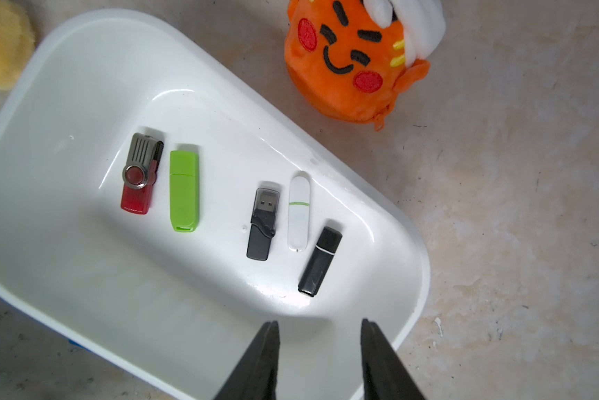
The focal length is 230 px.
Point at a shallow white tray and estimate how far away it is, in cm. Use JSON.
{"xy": [161, 298], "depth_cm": 17.9}
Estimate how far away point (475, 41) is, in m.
0.193
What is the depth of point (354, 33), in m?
0.128
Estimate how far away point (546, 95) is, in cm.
20.4
